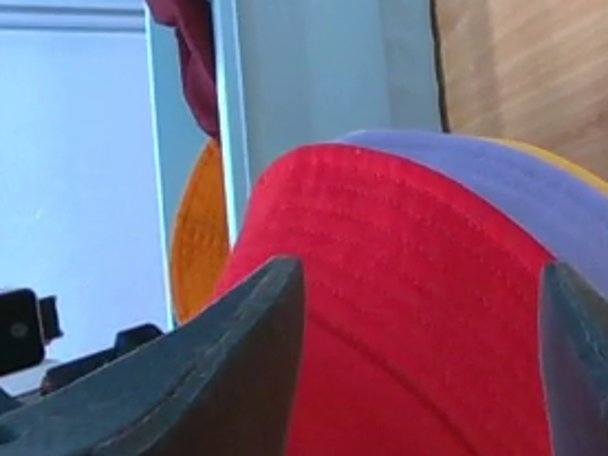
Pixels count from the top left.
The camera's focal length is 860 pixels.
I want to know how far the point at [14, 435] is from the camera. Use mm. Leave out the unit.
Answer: 80
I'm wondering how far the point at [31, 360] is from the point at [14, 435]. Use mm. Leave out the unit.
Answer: 416
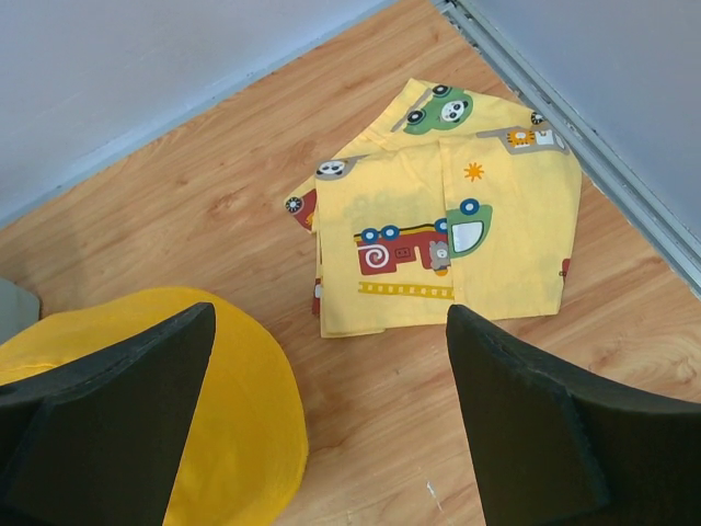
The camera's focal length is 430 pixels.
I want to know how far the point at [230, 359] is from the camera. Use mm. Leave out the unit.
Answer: 272
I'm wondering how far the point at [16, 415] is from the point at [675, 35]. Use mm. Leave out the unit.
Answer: 477
